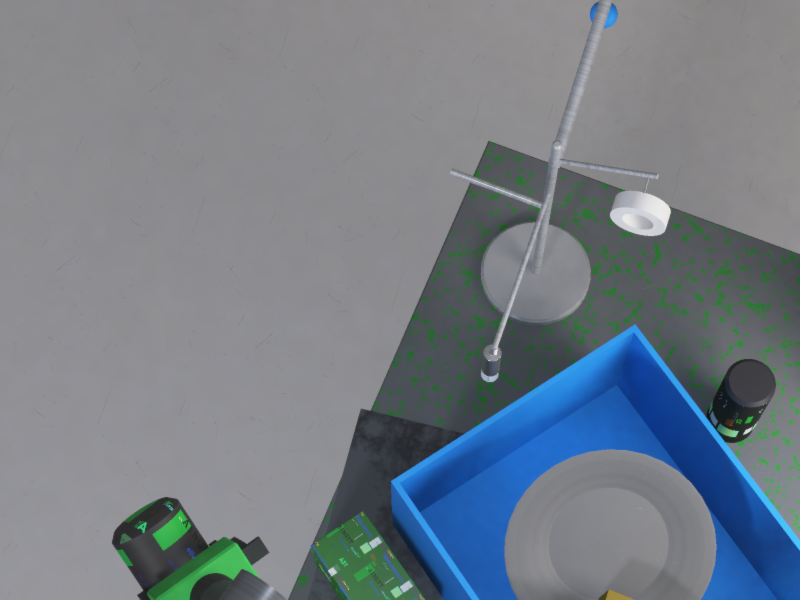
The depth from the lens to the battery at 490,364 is 6.0 ft.
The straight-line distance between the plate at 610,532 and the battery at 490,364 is 0.7 ft.
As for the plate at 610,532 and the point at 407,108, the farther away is the point at 407,108.
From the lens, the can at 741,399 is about 6.1 ft away.
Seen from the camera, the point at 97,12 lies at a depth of 9.8 ft.
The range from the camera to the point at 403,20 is 9.8 ft.
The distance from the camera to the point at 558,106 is 9.6 ft.
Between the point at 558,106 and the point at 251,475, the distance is 2.6 ft.
